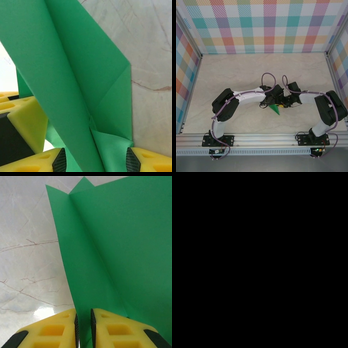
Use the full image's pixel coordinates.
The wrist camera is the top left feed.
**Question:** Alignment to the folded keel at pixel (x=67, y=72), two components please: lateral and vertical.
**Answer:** Left by 2 centimeters and up by 4 centimeters.

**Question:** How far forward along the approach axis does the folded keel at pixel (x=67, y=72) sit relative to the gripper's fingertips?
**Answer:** ~3 centimeters.

